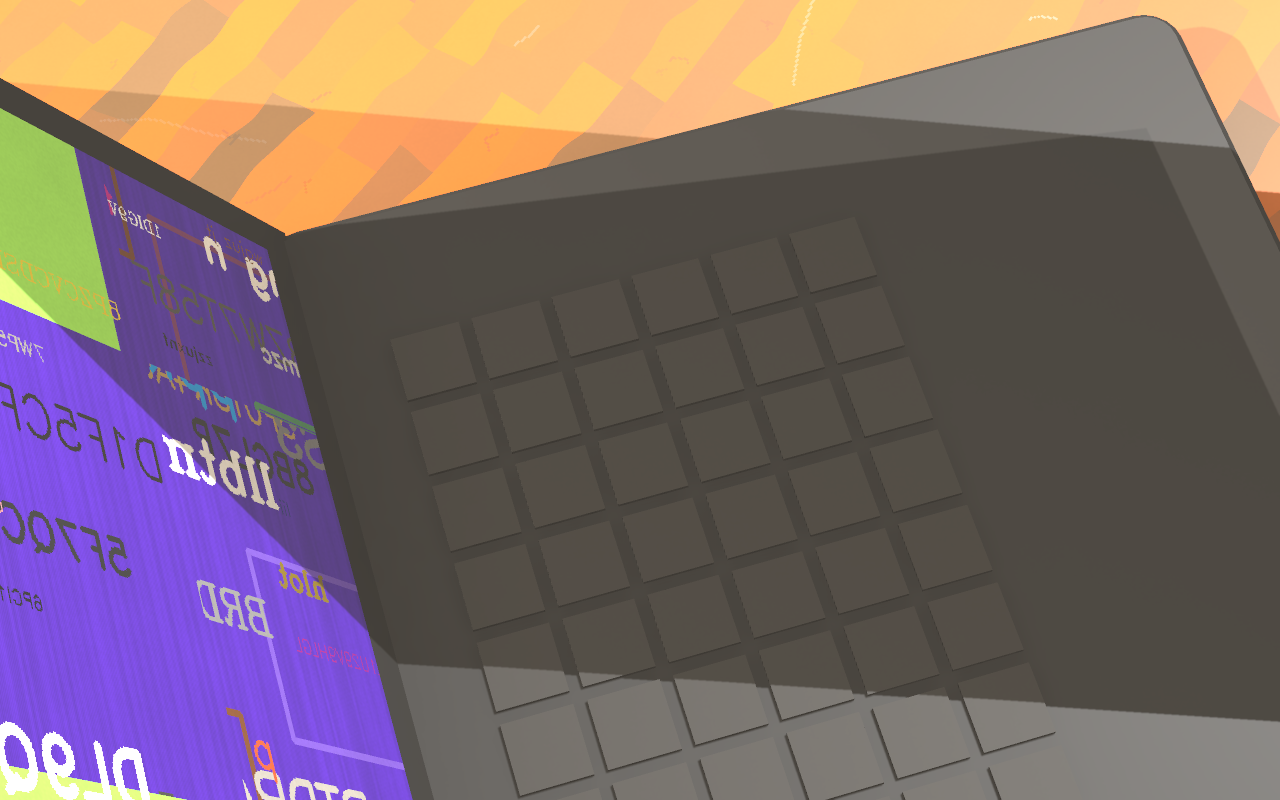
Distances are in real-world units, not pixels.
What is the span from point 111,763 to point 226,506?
0.08 m

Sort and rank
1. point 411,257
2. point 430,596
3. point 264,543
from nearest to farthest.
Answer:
point 264,543, point 430,596, point 411,257

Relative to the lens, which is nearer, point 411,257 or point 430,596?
point 430,596

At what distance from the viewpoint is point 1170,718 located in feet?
1.64

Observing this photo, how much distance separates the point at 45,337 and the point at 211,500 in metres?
0.05

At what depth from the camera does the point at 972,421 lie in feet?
1.74

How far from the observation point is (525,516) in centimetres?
52.2

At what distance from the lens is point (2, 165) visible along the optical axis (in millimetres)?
458

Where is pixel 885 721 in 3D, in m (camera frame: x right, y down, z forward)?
(0.051, 0.067, 0.500)

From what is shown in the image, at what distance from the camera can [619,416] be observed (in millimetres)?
531

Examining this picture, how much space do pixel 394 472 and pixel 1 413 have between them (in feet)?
0.40

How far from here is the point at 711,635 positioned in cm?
50.8

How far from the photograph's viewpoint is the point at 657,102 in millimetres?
583

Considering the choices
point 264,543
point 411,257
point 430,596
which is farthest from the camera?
point 411,257

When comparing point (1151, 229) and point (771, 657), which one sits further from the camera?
point (1151, 229)

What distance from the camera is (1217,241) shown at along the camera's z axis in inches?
21.69

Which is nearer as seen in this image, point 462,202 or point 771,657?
point 771,657

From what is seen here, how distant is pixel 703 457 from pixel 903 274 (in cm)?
6.6

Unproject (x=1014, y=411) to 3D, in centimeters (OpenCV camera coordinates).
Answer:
(8.4, 0.3, 53.2)

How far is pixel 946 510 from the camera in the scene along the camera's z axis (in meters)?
0.52

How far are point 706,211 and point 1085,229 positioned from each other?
8.8cm

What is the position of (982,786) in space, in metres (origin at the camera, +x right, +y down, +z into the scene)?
(0.071, 0.080, 0.495)

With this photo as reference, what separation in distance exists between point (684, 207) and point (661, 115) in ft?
0.12
